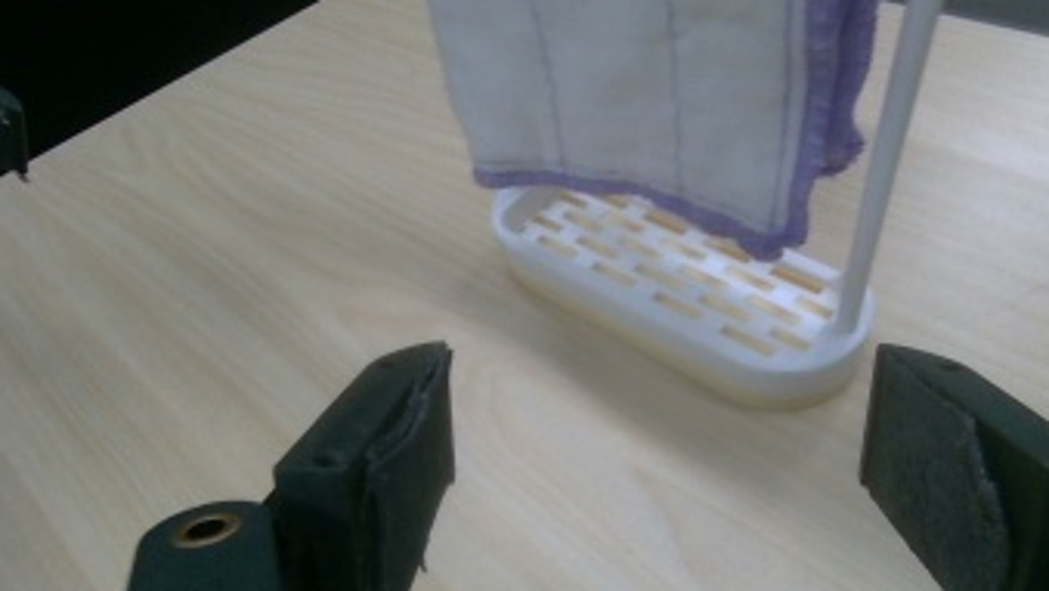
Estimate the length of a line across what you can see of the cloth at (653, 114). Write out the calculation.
Physical size ~ 12.4 cm
Edges: (456, 114), (852, 114)
Size in the image = 852 - 456 = 396 px
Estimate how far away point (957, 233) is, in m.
0.285
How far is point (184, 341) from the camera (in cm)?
30.4
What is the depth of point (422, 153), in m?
0.370
